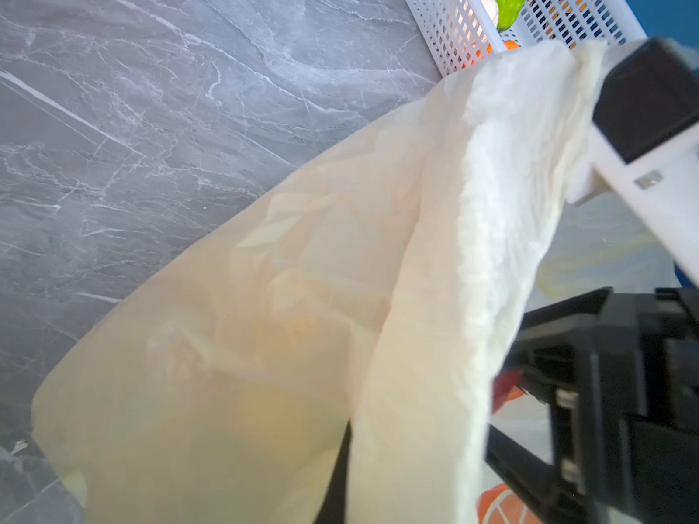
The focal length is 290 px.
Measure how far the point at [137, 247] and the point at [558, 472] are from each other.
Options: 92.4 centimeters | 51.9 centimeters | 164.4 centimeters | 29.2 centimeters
29.2 centimeters
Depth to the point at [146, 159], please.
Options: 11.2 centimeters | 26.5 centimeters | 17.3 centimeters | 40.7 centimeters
26.5 centimeters
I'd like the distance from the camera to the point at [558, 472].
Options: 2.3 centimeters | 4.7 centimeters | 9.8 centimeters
9.8 centimeters
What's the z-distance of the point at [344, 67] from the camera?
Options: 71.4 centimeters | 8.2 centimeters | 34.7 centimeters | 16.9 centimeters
34.7 centimeters
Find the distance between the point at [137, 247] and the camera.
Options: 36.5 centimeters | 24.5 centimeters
24.5 centimeters
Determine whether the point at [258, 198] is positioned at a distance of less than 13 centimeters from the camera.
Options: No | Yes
No
